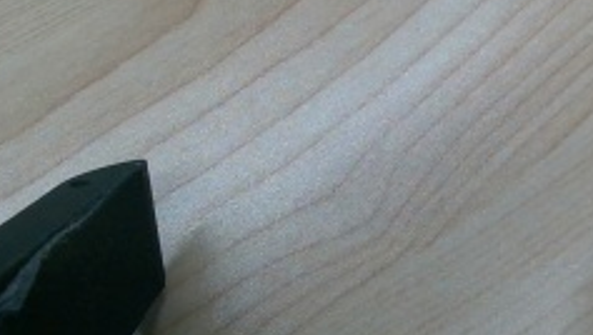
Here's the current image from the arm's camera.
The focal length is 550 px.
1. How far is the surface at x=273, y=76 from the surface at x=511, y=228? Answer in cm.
7.2 centimetres
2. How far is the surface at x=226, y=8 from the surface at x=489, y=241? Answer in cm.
9.5 centimetres
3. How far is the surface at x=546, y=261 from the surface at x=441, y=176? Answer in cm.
3.1 centimetres
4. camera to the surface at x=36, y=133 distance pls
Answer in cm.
14.5 centimetres
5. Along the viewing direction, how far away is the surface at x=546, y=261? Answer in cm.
11.7 centimetres
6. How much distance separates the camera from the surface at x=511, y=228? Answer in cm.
12.1 centimetres
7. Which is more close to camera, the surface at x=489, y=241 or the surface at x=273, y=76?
the surface at x=489, y=241
